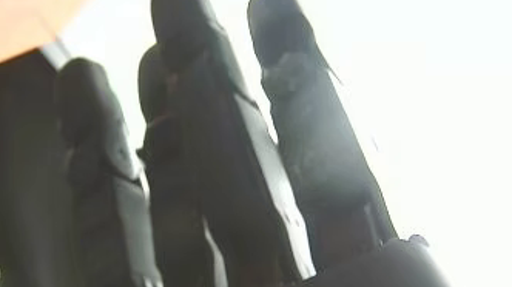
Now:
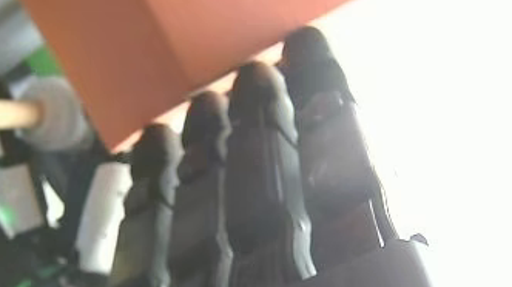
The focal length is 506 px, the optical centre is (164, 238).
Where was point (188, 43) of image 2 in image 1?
out of view
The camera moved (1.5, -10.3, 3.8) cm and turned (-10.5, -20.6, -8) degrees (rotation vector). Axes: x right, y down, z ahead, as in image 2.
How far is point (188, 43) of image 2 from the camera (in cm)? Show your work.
Match in image 1: out of view, so can't triangulate
Depth ≈ 15.3 cm
